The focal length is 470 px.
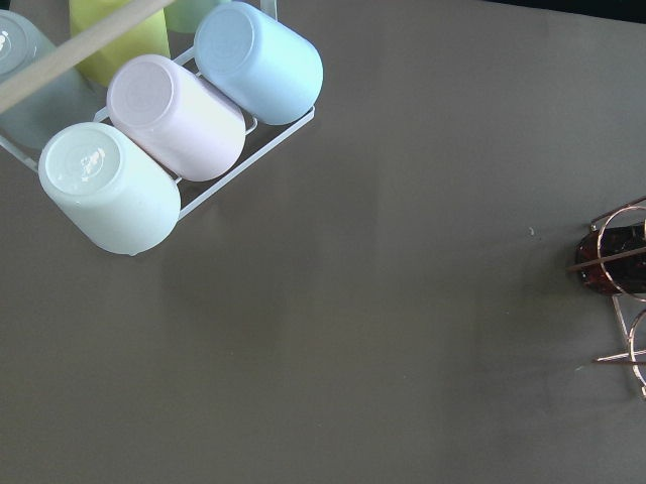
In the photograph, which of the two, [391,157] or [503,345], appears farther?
[391,157]

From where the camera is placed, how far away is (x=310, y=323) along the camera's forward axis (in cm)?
43.8

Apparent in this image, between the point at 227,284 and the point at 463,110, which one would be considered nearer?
the point at 227,284

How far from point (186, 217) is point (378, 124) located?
21.6cm

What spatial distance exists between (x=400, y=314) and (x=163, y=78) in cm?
28.5

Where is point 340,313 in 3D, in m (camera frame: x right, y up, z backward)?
(0.016, -0.064, -0.442)

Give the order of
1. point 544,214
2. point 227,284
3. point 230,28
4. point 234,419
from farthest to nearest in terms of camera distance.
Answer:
point 544,214 > point 227,284 > point 234,419 > point 230,28

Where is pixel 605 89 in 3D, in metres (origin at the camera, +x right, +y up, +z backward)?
(0.311, 0.172, -0.516)

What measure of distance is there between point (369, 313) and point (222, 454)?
180 millimetres

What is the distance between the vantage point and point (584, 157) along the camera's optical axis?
495 mm

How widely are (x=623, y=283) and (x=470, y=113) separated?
0.728 feet

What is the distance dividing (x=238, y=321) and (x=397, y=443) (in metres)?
0.180

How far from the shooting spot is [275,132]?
0.478 m

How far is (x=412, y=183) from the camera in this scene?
1.562ft

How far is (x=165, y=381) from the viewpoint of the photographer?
41.8cm

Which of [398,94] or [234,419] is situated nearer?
[234,419]

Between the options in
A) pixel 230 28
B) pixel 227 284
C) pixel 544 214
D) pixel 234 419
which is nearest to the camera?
pixel 230 28

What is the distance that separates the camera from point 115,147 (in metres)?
0.294

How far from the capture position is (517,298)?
455mm

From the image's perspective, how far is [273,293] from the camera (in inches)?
17.41

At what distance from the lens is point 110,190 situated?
0.292 meters

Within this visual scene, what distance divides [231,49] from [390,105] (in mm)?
219

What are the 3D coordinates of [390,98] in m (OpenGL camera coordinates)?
(0.070, 0.155, -0.497)
